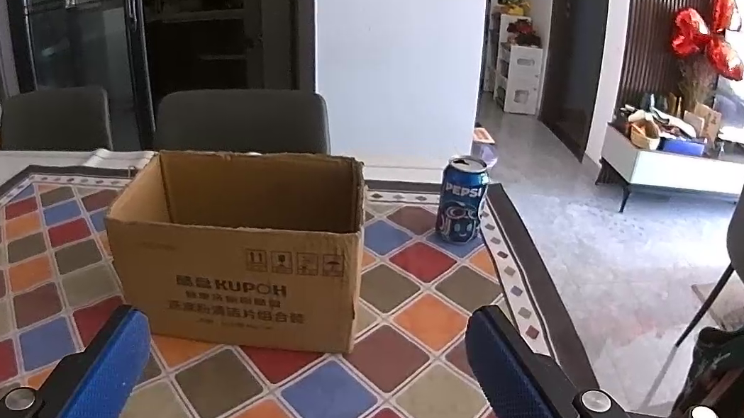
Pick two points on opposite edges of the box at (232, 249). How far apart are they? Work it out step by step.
Real size ~ 20.2 cm
Edges: (226, 342), (239, 154)
Apparent size = sqrt((239 - 226)**2 + (342 - 154)**2) = 188 px
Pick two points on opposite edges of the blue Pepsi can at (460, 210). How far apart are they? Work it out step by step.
Real size ~ 11.8 cm
Edges: (456, 242), (469, 155)
Apparent size = sqrt((469 - 456)**2 + (242 - 155)**2) = 88 px
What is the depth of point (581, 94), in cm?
273.9
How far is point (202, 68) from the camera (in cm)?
308.7
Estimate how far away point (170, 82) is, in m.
3.178
